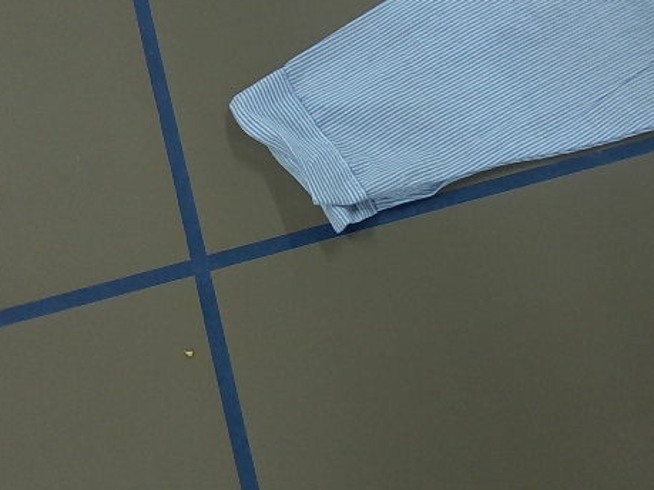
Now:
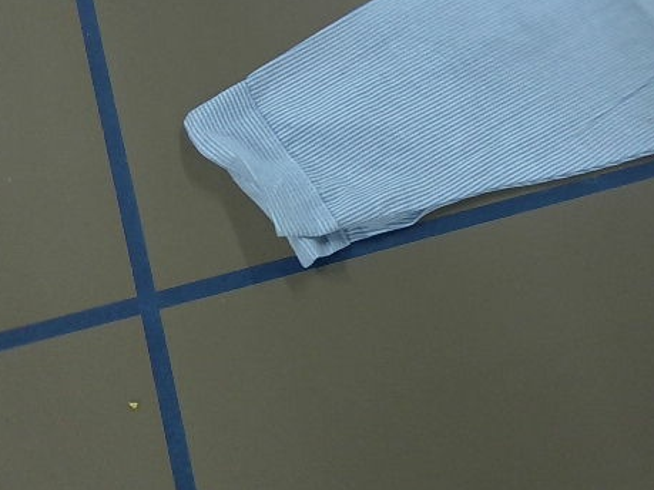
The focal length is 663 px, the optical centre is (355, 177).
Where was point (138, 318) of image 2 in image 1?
[192, 278]
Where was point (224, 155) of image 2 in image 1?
[266, 134]
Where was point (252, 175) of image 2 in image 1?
[291, 151]
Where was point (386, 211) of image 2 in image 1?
[409, 183]
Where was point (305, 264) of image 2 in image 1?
[338, 230]
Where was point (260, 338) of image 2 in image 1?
[298, 295]
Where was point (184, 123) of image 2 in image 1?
[230, 106]
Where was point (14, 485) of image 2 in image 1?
[87, 420]
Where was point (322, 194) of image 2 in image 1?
[353, 168]
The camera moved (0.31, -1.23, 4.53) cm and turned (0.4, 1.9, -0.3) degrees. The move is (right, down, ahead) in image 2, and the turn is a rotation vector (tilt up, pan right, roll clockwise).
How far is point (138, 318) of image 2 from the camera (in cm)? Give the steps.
Same point in image 1: (192, 278)
Lens distortion: small
Without the rotation = (192, 278) rotated by (-0.4, -1.9, 0.3) degrees = (168, 283)
Parallax in y = 283 − 318 = -35 px
Pixels from centre = 283 − 177 = 106 px
Depth = (focal length × move down − pixels from centre × move ahead) ÷ parallax = (663 × (-1.23) − 106 × 4.53) ÷ (-35) = (-815.49 − 480.18) ÷ (-35) = -1295.67 ÷ (-35) = 37.0 cm
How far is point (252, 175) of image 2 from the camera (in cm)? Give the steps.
Same point in image 1: (291, 151)
Lens distortion: small
Without the rotation = (291, 151) rotated by (-0.4, -1.9, 0.3) degrees = (269, 155)
Parallax in y = 155 − 175 = -20 px
Pixels from centre = 155 − 177 = -22 px
Depth = (focal length × move down − pixels from centre × move ahead) ÷ parallax = (663 × (-1.23) − (-22) × 4.53) ÷ (-20) = (-815.49 − (-99.66)) ÷ (-20) = -715.83 ÷ (-20) = 35.8 cm
